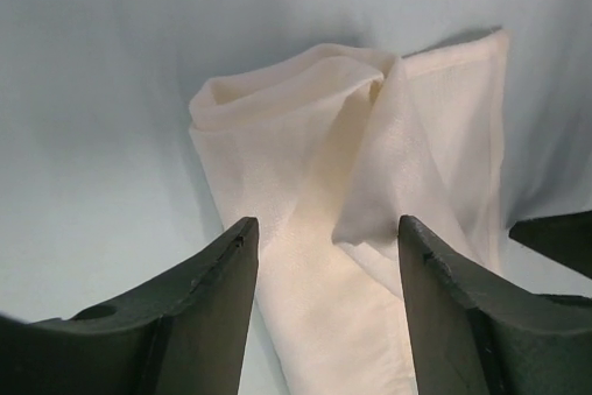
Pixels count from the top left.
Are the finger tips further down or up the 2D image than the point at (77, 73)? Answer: Down
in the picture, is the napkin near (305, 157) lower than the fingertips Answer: No
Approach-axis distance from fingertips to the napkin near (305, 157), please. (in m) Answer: 0.031 m
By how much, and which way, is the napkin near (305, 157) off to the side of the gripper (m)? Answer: Left: 0.008 m
